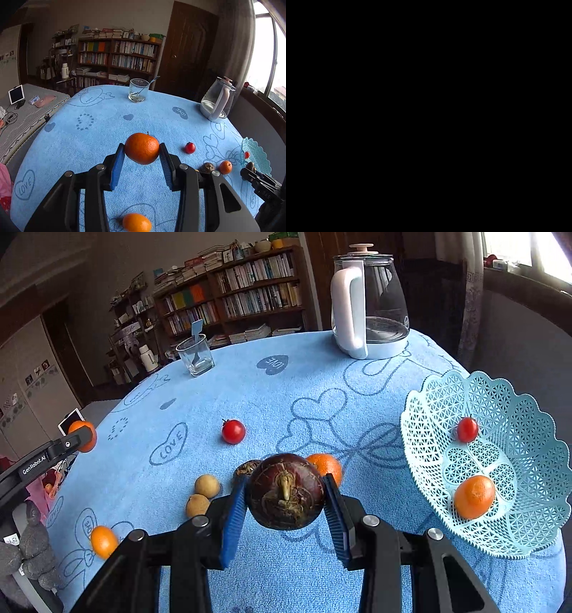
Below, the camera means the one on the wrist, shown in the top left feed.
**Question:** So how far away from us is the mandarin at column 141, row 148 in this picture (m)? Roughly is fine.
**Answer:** Depth: 0.10m.

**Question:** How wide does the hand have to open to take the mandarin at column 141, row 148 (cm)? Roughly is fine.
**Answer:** Approximately 4cm.

